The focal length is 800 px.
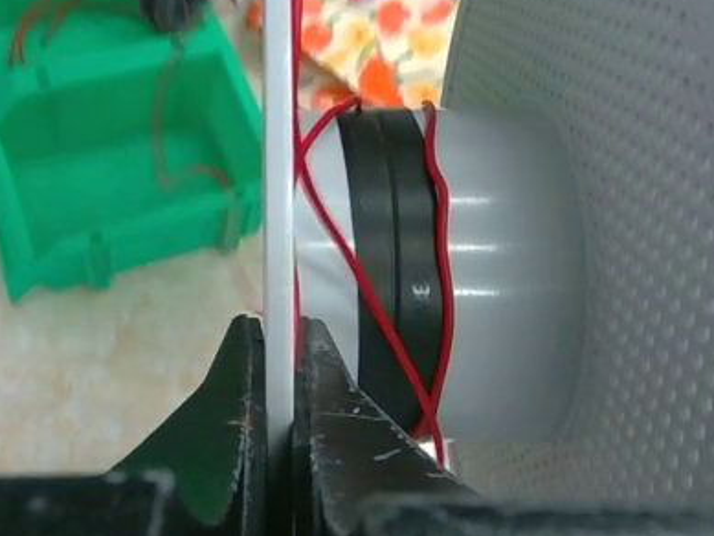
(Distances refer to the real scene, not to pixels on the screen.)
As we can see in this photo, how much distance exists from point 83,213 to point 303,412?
1.529 ft

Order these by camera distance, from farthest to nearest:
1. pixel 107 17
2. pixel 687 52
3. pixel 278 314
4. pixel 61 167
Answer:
pixel 107 17 → pixel 61 167 → pixel 687 52 → pixel 278 314

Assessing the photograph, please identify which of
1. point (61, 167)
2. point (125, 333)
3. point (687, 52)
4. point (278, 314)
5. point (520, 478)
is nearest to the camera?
point (278, 314)

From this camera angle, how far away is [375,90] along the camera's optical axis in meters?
0.583

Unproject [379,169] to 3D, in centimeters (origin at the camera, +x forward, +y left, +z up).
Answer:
(16.3, -0.4, 2.0)

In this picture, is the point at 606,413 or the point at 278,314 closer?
the point at 278,314

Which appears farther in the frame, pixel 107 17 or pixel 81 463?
pixel 107 17

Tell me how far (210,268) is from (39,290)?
112 millimetres

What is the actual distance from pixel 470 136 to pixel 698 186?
0.193 ft

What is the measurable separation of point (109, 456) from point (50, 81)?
0.232m

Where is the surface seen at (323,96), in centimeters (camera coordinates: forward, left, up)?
(59.8, 2.6, 13.0)

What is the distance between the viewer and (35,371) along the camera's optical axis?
0.477 metres

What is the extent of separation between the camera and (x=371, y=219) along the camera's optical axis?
159 mm

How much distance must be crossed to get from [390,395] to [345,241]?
31mm

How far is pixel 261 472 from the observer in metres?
0.080

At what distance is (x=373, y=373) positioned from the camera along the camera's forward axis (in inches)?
6.13

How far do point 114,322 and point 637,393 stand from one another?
1.367 feet

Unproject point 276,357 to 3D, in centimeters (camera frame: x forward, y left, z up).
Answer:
(10.3, 1.1, -1.2)

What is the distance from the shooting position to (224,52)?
0.513 m

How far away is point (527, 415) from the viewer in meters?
0.165

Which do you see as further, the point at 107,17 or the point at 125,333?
the point at 107,17

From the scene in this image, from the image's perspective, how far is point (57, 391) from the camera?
0.476 metres

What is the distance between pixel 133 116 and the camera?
0.533 metres
